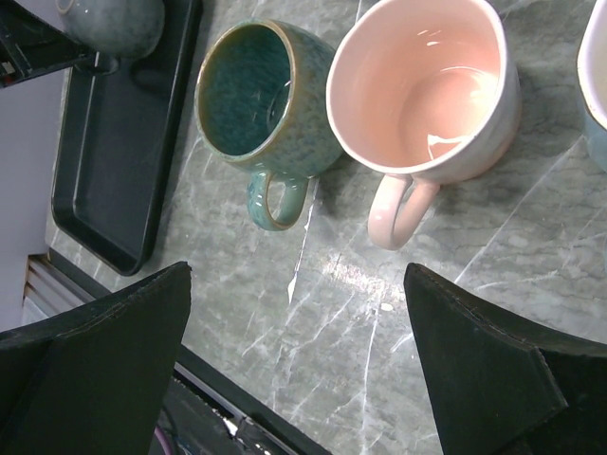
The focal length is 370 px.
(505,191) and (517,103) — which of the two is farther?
(505,191)

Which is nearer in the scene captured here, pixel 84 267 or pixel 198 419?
pixel 198 419

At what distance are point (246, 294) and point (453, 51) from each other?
10.25 inches

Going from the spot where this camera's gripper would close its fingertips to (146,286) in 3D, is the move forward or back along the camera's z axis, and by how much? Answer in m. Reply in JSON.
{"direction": "back", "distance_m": 0.037}

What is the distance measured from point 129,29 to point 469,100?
0.340 metres

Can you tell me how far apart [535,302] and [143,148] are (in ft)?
1.405

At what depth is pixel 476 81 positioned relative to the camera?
0.236 m

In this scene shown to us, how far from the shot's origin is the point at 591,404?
0.177ft

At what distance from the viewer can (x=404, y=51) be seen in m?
0.214

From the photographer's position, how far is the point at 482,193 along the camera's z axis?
0.238m

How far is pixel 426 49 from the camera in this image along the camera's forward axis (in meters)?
0.216

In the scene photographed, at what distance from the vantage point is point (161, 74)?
0.427m

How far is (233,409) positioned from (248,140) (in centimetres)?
26.1

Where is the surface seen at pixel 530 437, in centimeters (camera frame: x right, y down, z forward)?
(4.1, 3.9, 6.8)

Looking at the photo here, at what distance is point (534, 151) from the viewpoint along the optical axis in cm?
22.1

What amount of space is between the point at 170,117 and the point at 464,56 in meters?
0.293

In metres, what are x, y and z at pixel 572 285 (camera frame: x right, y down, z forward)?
(0.149, 0.034, 0.211)

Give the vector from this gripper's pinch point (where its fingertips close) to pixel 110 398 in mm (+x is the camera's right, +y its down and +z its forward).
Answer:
(-44, 24, -59)

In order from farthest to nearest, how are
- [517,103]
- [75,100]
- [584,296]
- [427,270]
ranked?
[75,100]
[584,296]
[517,103]
[427,270]

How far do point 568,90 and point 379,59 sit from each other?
110mm

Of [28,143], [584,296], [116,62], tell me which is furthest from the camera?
[28,143]

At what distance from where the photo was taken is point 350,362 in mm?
291

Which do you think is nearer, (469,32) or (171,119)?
(469,32)

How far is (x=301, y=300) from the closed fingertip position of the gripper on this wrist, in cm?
17.5

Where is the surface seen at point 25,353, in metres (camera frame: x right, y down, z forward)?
(-0.050, 0.022, 0.064)

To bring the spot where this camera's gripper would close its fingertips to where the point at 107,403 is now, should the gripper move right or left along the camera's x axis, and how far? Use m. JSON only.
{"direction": "left", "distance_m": 0.044}

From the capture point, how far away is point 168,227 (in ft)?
1.381
